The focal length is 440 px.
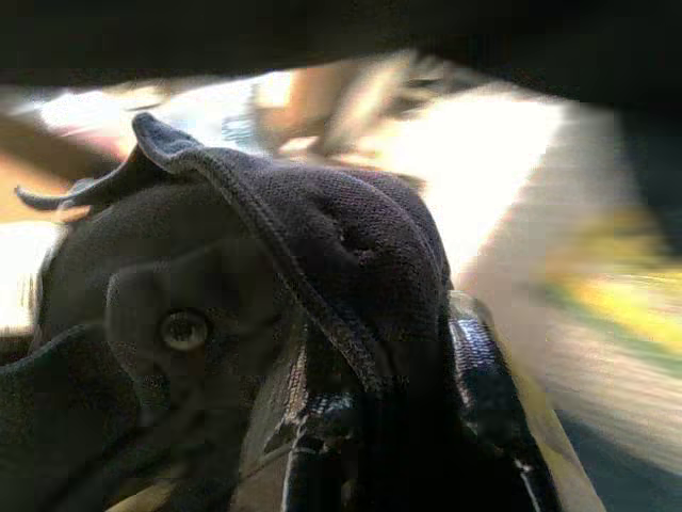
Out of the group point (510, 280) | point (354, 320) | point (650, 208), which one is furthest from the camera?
point (510, 280)

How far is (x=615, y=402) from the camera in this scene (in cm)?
23.8

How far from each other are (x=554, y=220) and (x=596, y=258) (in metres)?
0.03

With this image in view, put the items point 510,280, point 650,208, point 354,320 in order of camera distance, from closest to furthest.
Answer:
point 354,320
point 650,208
point 510,280

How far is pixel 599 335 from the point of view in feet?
0.71

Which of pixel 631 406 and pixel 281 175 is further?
pixel 631 406

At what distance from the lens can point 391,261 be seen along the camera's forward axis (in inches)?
2.68

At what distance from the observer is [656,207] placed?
16.5 centimetres

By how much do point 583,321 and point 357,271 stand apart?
19.3 centimetres

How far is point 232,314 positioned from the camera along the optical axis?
0.10m

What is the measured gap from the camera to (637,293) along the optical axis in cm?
19.0

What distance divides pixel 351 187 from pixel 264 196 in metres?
0.02

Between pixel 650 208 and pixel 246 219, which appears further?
pixel 650 208

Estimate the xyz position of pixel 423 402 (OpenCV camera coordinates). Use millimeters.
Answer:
(11, 21, 62)

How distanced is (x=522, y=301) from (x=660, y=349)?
0.211 feet

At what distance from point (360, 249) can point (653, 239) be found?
0.16 meters

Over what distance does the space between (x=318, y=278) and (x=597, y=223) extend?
16.5cm

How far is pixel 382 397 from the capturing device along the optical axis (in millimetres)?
60

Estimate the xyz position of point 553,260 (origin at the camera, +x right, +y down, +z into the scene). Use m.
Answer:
(0.101, 0.001, 0.206)

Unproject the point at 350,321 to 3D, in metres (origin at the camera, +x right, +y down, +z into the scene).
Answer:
(0.001, 0.009, 0.062)

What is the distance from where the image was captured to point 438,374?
2.50 inches

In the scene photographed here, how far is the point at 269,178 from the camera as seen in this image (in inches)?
2.91
